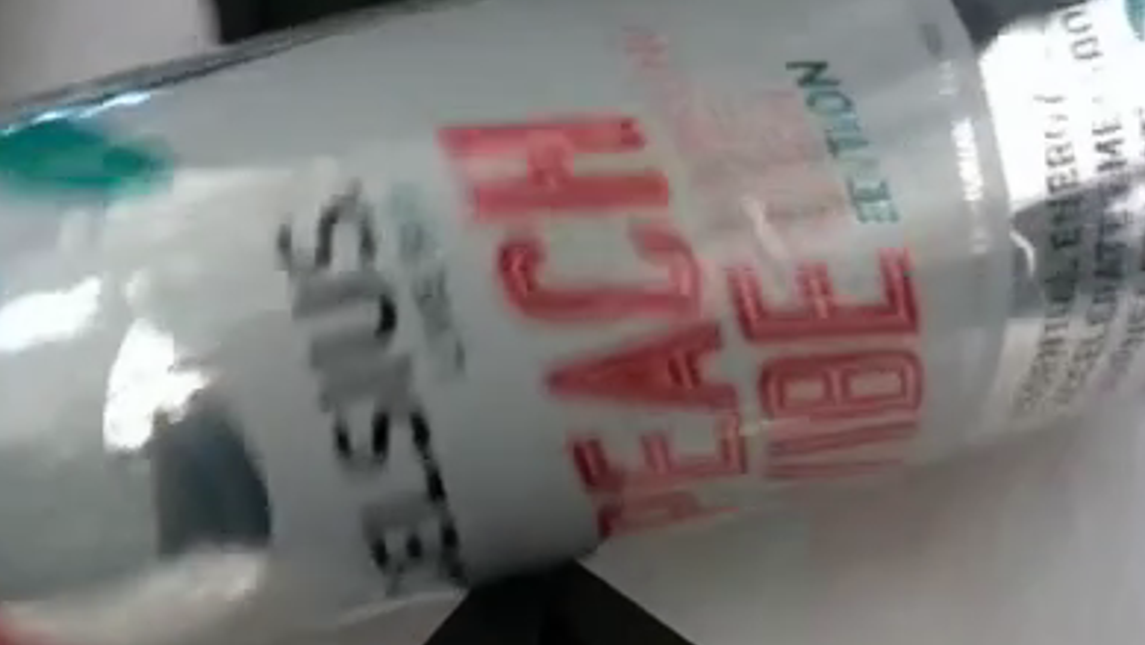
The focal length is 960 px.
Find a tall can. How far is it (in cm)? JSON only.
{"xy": [148, 369], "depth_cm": 7.8}
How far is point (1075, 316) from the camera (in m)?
0.087
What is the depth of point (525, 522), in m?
0.088
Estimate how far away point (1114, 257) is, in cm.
8.4
